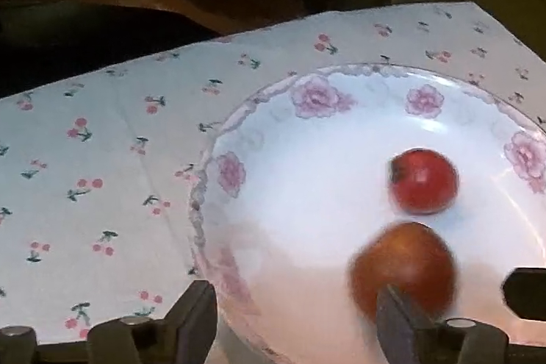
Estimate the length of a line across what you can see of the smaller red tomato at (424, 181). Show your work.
Physical size ≈ 3.1 cm
Opposite edges: (389, 181), (458, 181)
Apparent size = 458 − 389 = 69 px
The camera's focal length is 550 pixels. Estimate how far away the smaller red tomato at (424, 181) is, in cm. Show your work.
Distance = focal length × physical size / apparent size = 550 × 3.1 / 69 = 24.7 cm
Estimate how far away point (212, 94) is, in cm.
31.0
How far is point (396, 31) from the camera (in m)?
0.36
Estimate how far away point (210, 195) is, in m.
0.23
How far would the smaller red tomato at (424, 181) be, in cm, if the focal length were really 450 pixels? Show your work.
Distance = focal length × physical size / apparent size = 450 × 3.1 / 69 = 20.2 cm
